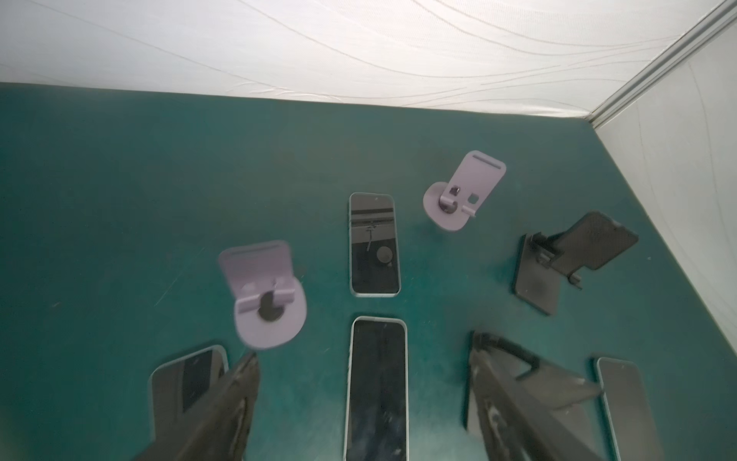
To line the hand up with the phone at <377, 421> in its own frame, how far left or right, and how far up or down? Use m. 0.017 to the right and 0.237 down
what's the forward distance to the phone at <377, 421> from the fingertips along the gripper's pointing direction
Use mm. 108
